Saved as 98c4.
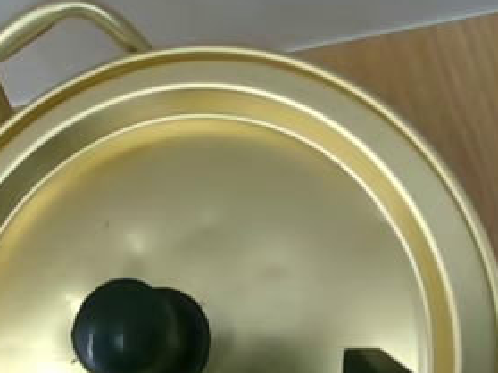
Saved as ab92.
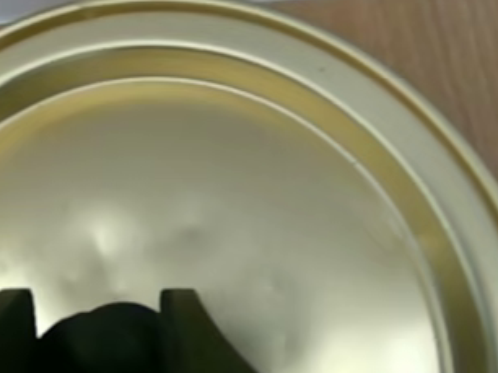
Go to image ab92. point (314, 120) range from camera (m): 0.143
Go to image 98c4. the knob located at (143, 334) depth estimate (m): 0.152
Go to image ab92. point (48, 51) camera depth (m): 0.145
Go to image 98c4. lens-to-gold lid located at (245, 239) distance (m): 0.185
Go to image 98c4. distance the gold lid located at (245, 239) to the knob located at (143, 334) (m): 0.044
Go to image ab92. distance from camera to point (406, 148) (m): 0.137
